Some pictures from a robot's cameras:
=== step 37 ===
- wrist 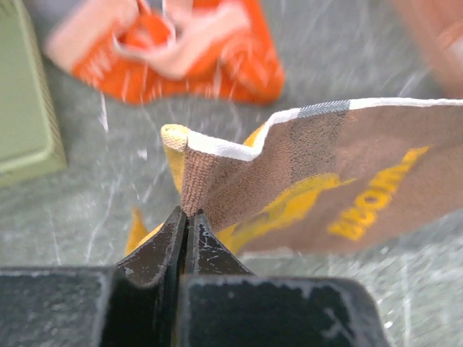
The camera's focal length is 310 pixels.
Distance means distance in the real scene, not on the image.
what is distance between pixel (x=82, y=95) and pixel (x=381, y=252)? 487 millimetres.
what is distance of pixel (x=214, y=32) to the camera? 450 millimetres.
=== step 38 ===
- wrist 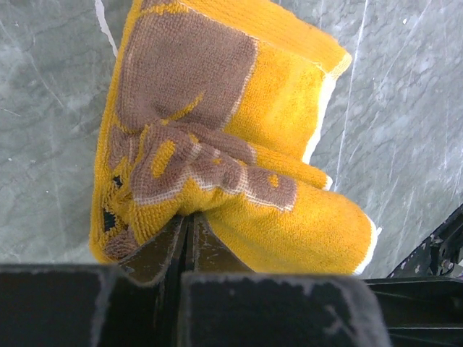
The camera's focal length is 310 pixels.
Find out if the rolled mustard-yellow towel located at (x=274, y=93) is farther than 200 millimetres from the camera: No.
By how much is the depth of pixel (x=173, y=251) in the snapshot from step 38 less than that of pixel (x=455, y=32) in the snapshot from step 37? 442 millimetres.
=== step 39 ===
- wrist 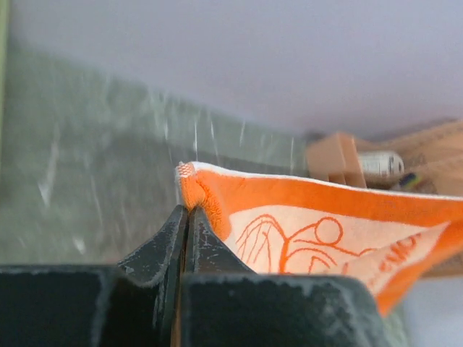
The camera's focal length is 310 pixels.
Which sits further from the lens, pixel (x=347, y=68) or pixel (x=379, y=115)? Pixel (x=379, y=115).
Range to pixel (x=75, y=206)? 375 millimetres.
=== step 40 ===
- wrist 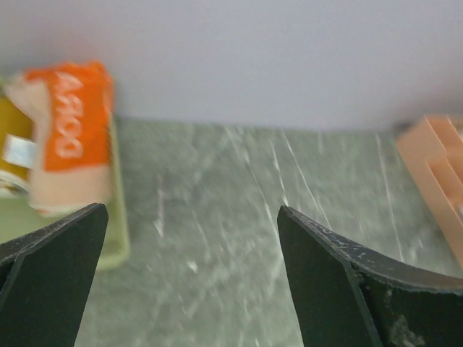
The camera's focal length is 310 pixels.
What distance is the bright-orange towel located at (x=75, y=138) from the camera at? 377 millimetres.
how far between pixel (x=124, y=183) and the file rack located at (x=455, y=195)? 617 millimetres.
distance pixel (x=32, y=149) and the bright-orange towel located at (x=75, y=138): 70 millimetres.
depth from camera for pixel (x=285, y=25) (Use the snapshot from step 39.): 450 millimetres.
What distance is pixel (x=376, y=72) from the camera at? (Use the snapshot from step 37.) 548 millimetres.
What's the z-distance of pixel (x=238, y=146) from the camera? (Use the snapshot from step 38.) 141 millimetres.
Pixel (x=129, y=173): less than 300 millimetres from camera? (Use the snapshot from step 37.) No.
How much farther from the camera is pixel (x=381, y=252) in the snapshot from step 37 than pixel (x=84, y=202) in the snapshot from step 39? 67 millimetres.
